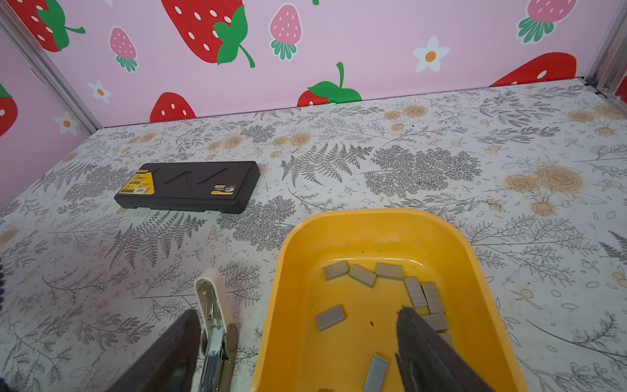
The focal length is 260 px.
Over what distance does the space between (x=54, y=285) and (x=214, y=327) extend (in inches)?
11.61

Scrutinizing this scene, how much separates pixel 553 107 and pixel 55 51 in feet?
3.514

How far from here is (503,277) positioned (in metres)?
0.266

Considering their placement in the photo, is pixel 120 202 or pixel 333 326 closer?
pixel 333 326

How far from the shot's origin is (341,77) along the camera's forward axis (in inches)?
21.37

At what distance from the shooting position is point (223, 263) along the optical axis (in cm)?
33.2

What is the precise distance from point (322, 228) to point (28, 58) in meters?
0.863

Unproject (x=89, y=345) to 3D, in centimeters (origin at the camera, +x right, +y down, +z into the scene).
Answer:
(-25.6, 15.9, 29.1)

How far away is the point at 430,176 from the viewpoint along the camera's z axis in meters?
0.367

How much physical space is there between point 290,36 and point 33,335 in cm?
58.8

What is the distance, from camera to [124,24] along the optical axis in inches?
20.87

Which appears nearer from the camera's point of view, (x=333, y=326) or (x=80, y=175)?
(x=333, y=326)

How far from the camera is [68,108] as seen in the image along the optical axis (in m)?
0.680

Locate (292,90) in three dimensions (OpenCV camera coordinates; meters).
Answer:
(-0.050, -0.231, 0.581)

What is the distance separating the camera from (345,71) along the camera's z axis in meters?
0.535

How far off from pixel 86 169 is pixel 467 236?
2.460 feet

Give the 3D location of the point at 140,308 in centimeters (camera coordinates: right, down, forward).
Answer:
(-21.1, 12.7, 31.0)

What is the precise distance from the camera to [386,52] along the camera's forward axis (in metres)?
0.498

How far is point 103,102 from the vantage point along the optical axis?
0.681 meters

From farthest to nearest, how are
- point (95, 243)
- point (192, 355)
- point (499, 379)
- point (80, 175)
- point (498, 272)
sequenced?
point (80, 175)
point (95, 243)
point (498, 272)
point (499, 379)
point (192, 355)

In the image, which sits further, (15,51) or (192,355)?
(15,51)

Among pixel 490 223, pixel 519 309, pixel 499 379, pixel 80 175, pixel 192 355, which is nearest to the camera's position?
pixel 192 355

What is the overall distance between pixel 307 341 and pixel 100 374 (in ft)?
0.729
